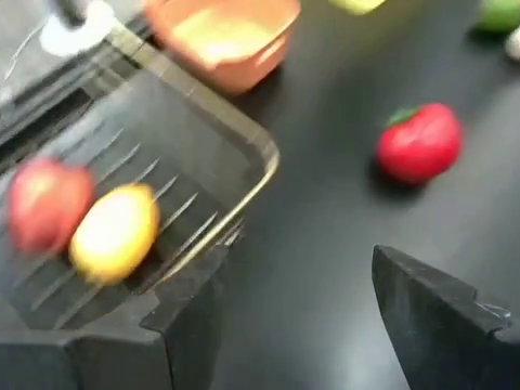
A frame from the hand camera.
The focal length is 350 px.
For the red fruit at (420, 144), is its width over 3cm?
yes
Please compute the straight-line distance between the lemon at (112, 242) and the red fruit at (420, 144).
Best guess: 25.8cm.
